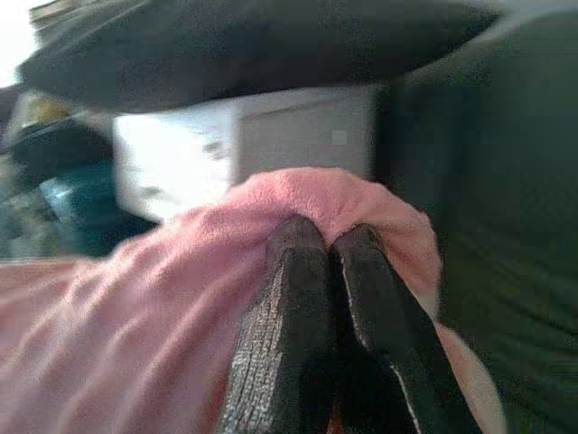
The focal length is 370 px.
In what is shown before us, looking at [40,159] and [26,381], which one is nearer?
[26,381]

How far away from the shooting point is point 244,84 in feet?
1.744

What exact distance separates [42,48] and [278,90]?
30.0cm

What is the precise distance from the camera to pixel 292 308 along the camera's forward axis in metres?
0.062

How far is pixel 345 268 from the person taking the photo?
0.238 feet

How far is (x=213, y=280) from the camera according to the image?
0.101 m

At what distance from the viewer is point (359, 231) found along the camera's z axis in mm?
94

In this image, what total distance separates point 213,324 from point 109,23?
486 mm

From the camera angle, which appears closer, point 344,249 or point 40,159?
point 344,249

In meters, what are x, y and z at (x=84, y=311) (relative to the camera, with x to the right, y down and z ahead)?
(-0.060, 0.029, 0.108)

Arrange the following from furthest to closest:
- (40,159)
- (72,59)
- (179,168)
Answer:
(40,159), (179,168), (72,59)

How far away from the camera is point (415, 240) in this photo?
11.2 cm

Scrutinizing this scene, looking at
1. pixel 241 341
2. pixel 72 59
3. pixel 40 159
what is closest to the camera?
pixel 241 341

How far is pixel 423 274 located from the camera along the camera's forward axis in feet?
0.374

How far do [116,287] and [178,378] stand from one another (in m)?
0.039

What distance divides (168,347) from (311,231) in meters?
0.045

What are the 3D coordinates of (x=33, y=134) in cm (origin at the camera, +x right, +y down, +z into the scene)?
(-58.7, -18.2, 84.5)

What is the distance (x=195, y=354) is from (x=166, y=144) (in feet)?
1.776

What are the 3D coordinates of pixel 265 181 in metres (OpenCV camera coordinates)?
(-0.007, -0.010, 0.110)

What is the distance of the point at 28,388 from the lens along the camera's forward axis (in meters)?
0.097

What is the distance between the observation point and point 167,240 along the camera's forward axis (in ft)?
0.372
